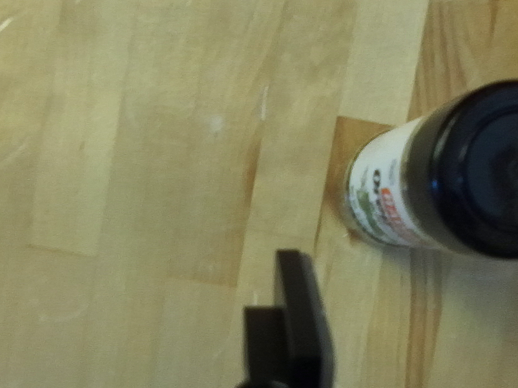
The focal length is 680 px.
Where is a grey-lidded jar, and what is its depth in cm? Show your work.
Position in the image: (474, 181)
Endpoints: (462, 252), (483, 88)
Apparent size = √((483 − 462)² + (252 − 88)²) = 165 px
Actual size ≈ 4.1 cm
Distance = focal length × actual size ÷ apparent size = 680 × 4.1 ÷ 165 = 16.9 cm
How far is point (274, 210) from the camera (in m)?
0.271
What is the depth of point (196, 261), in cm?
27.0
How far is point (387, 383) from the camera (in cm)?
27.8
